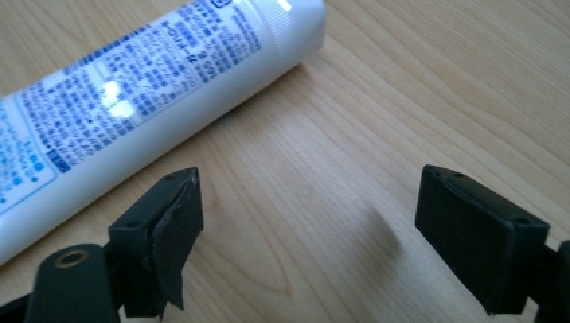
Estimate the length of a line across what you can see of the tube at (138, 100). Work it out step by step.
Real size ~ 4.1 cm
Edge pixels: (104, 48), (171, 148)
Size in pixels = sqrt((171 - 104)**2 + (148 - 48)**2) = 120 px
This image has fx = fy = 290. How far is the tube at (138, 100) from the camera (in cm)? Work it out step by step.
Depth = focal length * real size / size in pixels = 290 * 4.1 / 120 = 9.9 cm
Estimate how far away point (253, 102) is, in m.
0.13
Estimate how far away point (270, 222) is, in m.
0.11
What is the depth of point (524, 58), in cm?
15.9
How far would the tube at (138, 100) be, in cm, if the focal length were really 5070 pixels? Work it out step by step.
Depth = focal length * real size / size in pixels = 5070 * 4.1 / 120 = 173.2 cm
